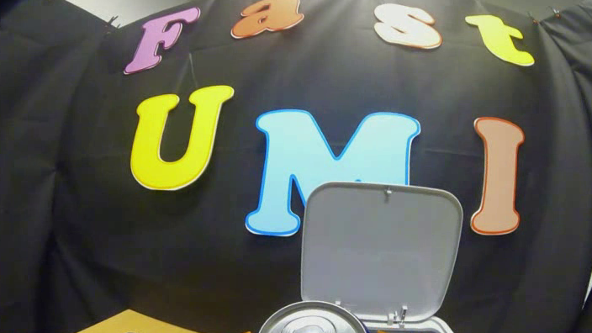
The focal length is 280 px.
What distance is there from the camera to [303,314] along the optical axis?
11.6 cm

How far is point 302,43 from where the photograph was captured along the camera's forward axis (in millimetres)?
634

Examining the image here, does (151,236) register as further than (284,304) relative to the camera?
Yes

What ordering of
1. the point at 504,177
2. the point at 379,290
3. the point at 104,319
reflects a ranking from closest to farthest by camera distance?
the point at 379,290, the point at 504,177, the point at 104,319

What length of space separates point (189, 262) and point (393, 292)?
18.95 inches

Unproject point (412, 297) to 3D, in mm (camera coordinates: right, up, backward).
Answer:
(148, -181, -274)

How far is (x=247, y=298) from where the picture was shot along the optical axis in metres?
0.526

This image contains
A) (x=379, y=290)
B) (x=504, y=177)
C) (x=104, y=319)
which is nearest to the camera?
(x=379, y=290)

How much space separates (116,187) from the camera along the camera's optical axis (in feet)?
2.048

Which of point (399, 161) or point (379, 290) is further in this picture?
point (399, 161)

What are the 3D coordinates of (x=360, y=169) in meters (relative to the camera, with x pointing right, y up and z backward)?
(0.123, -0.004, -0.504)

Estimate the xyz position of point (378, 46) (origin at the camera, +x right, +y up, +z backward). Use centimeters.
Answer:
(19.6, 35.7, -59.4)

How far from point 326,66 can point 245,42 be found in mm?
257

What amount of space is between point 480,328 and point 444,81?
27.65 inches

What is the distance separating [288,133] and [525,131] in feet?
1.875

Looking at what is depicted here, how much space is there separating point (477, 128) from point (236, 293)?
2.268ft

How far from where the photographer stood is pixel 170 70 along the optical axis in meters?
0.693

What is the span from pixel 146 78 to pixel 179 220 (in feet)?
1.685

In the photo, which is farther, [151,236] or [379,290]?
[151,236]

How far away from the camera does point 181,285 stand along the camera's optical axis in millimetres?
564

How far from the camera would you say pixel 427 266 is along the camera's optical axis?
273mm

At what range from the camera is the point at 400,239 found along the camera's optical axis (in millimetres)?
282

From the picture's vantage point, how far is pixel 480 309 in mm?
438
